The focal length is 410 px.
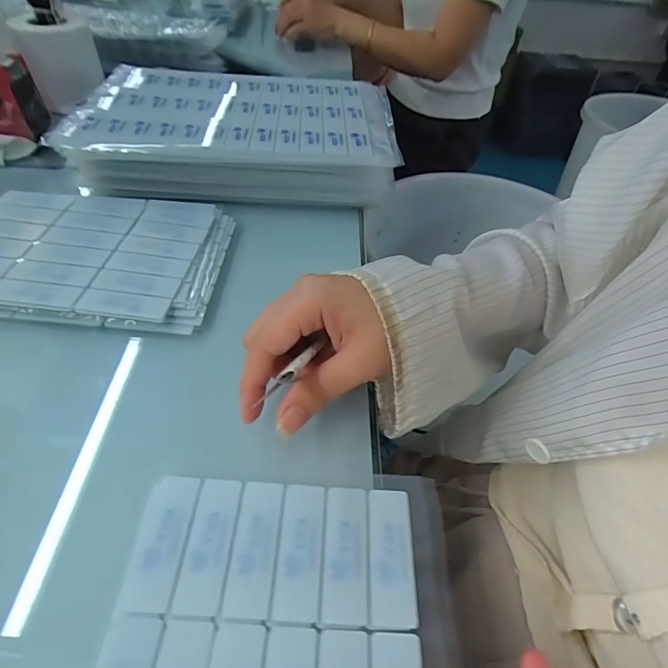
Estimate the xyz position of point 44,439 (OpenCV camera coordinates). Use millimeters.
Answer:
(-789, 288, 1117)

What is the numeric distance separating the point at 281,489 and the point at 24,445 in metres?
1.220

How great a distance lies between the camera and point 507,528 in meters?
0.281

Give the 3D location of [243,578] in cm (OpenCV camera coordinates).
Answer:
(-4.2, 11.3, 18.9)

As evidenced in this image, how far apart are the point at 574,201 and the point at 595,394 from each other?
12.5cm

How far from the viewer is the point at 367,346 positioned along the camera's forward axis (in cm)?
22.3

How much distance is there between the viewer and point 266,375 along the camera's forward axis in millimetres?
229

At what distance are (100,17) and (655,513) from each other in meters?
0.793

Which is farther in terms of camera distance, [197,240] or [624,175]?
[197,240]

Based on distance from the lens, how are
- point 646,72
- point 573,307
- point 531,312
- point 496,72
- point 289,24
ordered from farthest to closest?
1. point 646,72
2. point 496,72
3. point 289,24
4. point 531,312
5. point 573,307

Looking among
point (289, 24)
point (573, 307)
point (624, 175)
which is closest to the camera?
point (624, 175)

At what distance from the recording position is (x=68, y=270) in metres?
0.304

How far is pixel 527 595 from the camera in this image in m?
0.255

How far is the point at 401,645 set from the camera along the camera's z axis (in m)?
0.176

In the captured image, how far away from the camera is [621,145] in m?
0.252

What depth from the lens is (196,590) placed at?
184mm

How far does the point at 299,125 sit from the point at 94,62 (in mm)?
339

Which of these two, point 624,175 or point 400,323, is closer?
point 400,323

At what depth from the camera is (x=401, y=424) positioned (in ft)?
0.786

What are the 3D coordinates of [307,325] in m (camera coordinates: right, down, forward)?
(-0.015, -0.004, 0.224)

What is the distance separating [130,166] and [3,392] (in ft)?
3.378

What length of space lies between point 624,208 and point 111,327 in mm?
335

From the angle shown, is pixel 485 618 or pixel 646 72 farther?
pixel 646 72
